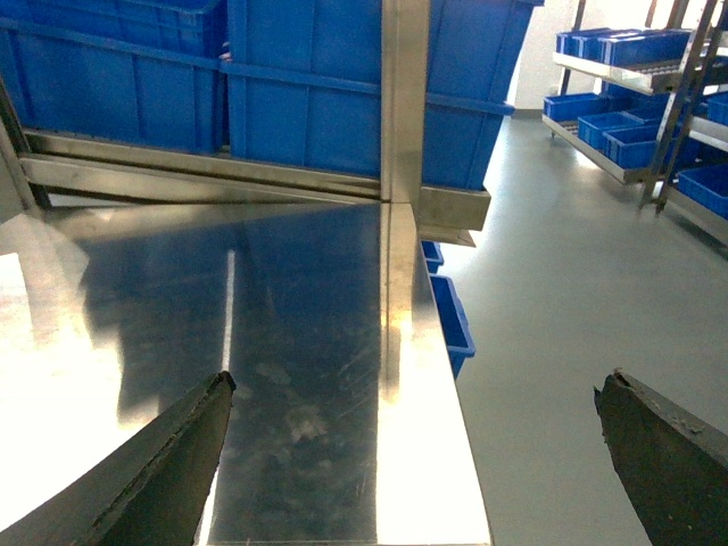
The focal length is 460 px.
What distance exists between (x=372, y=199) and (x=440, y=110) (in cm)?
18.4

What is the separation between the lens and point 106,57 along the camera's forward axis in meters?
0.750

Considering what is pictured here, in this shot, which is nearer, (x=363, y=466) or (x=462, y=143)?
(x=363, y=466)

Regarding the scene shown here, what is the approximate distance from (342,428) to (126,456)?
277 millimetres

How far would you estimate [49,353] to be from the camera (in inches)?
16.17

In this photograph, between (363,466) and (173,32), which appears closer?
(363,466)

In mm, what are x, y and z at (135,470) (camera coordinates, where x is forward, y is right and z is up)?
(71, -37, -30)

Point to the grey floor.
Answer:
(569, 296)

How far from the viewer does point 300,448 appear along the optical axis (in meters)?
0.323

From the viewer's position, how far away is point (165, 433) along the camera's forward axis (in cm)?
8.0

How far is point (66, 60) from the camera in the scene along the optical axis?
0.755 m

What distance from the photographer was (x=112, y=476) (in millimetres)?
71

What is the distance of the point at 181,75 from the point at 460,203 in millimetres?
522

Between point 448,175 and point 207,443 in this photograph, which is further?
point 448,175

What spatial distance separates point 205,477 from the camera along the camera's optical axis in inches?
3.57

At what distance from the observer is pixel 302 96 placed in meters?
0.735

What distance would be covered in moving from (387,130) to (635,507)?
656 mm

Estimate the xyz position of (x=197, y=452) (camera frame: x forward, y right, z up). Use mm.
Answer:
(87, -33, -32)
